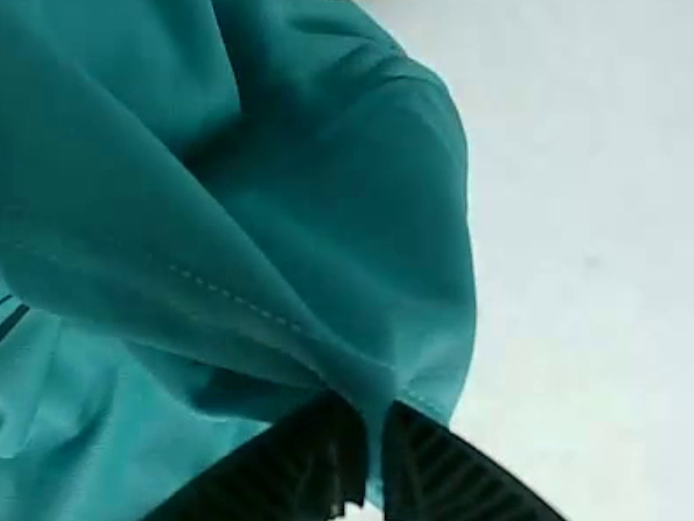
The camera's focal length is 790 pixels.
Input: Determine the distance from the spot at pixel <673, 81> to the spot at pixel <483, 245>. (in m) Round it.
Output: 0.10 m
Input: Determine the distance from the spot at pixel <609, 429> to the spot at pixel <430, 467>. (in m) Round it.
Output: 0.21 m
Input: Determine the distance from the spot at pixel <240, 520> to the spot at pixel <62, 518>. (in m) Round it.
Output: 0.13 m
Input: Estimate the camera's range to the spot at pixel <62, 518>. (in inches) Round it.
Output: 8 in
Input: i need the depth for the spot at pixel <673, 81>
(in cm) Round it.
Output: 29 cm
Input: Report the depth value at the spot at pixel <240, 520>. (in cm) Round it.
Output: 10 cm
